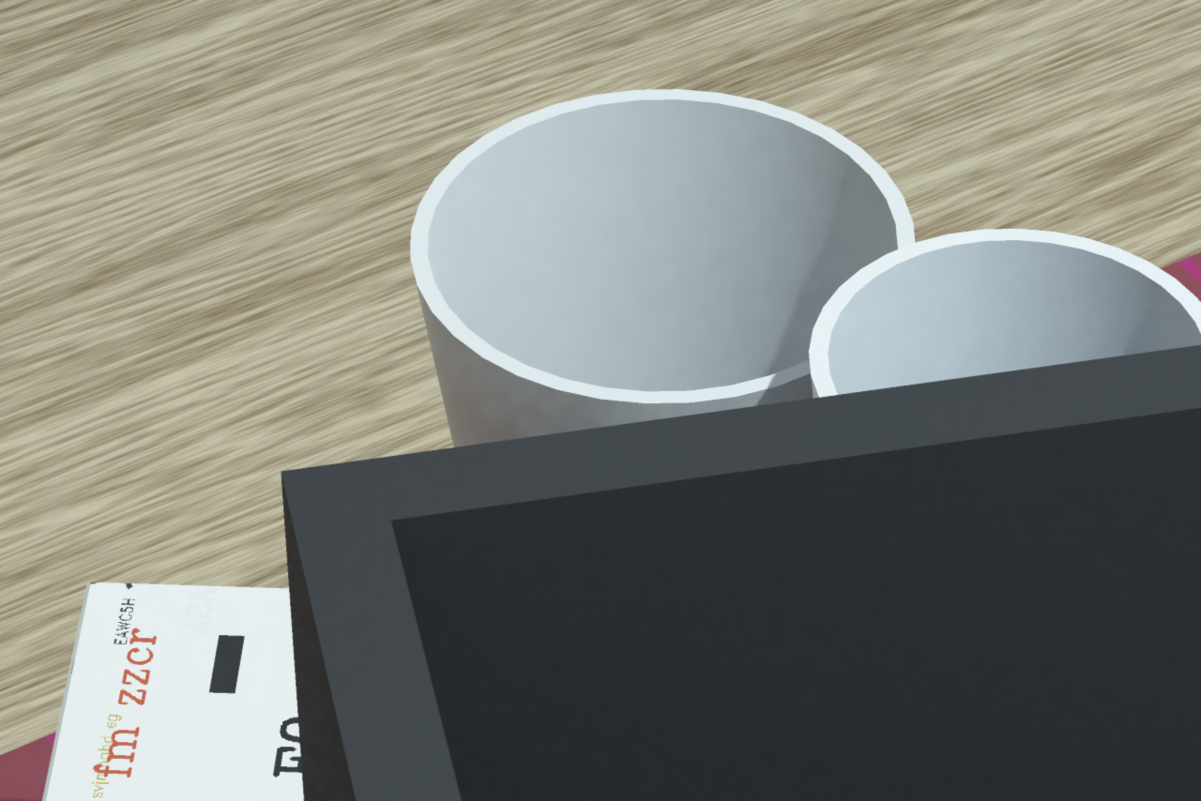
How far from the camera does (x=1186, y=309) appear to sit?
2.649 ft

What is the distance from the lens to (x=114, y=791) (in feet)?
2.579

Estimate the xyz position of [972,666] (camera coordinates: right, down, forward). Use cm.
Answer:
(5.3, 3.8, 72.0)

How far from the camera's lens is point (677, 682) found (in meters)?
0.711

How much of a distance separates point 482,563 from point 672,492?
2.8 cm

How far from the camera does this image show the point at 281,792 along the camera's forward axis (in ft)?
2.577

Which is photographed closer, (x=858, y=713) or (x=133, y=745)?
(x=858, y=713)

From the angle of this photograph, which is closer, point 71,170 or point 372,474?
point 372,474

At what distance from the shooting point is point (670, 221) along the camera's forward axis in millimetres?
898

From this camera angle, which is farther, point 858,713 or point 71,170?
point 71,170

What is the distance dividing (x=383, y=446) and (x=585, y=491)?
4.402 feet

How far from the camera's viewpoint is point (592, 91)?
2.205 metres

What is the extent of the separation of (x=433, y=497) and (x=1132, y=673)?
0.112 metres

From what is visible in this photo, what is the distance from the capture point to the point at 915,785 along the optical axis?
2.407 ft

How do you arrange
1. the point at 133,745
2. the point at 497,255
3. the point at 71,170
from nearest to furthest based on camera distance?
the point at 133,745, the point at 497,255, the point at 71,170

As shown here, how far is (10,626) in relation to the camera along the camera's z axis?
1945mm

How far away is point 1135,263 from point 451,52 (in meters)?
1.426

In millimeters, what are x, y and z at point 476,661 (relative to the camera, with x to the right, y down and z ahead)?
(-17, 36, 701)

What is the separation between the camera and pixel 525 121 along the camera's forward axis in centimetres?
88.0

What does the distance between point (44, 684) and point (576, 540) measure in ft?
4.104

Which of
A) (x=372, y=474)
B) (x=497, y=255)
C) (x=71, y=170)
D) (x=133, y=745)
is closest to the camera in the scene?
(x=372, y=474)

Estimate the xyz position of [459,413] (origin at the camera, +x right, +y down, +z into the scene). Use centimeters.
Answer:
(-2.4, 0.2, 85.4)

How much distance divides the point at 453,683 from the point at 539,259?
0.663ft
